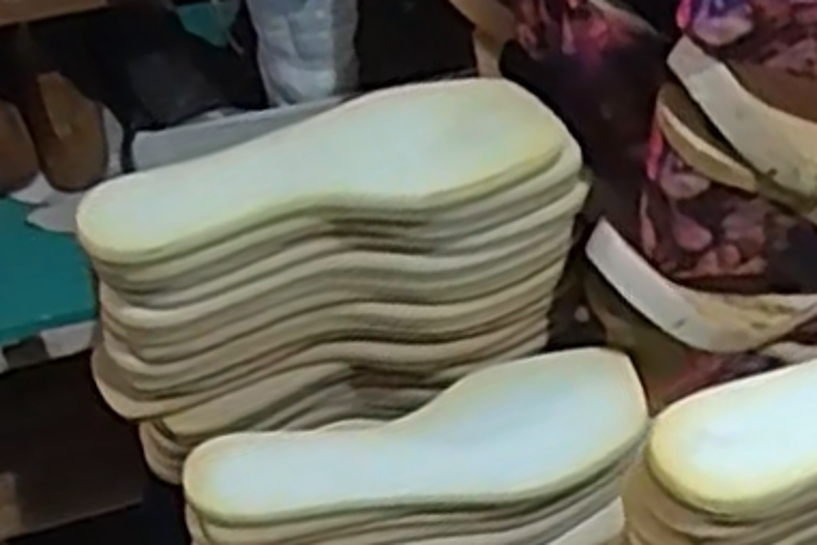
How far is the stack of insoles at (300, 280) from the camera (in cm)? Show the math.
Edge pixels: (91, 351), (589, 187)
True span ≈ 27.5 cm
Span in pixels = √((589 − 91)² + (351 − 187)²) = 524 px
Focal length ≈ 1340 px
Depth = focal length × true span / span in pixels = 1340 × 27.5 / 524 = 70.3 cm
